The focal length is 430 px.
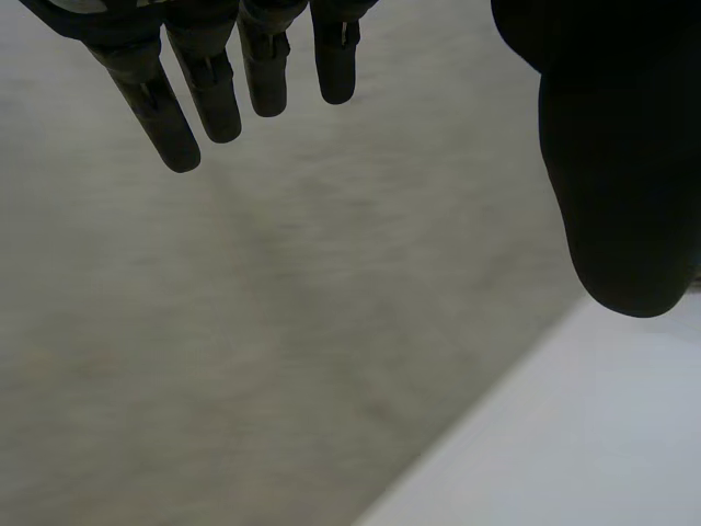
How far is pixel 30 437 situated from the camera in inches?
20.45

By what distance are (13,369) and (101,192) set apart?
0.832ft

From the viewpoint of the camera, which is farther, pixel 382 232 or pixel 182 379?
pixel 382 232

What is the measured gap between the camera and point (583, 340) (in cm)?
70.3

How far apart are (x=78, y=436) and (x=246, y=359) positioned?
0.739 ft

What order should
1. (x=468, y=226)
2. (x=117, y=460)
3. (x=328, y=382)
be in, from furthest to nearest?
(x=468, y=226)
(x=328, y=382)
(x=117, y=460)

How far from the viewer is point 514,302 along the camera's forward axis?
804 millimetres

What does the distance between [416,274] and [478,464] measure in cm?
31.1

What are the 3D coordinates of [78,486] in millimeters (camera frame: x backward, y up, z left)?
(-526, -271, 337)

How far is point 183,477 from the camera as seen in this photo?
566 mm

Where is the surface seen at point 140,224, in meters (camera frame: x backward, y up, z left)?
(-0.612, 0.061, 0.302)

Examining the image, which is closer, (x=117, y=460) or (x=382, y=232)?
(x=117, y=460)

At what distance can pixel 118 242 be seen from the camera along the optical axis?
59.8 centimetres

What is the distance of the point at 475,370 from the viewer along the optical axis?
2.452ft

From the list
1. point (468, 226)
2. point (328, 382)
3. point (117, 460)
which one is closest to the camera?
point (117, 460)

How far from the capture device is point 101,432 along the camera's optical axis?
545 mm

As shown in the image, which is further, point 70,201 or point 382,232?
point 382,232

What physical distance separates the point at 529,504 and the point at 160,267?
54.6 centimetres

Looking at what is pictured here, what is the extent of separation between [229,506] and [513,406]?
0.433 meters

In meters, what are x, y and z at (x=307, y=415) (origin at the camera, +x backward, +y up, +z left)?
(-0.636, -0.221, 0.066)

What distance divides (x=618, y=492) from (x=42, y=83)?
2.819ft

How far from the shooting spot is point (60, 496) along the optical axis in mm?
518

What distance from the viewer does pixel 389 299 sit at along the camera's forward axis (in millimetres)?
719
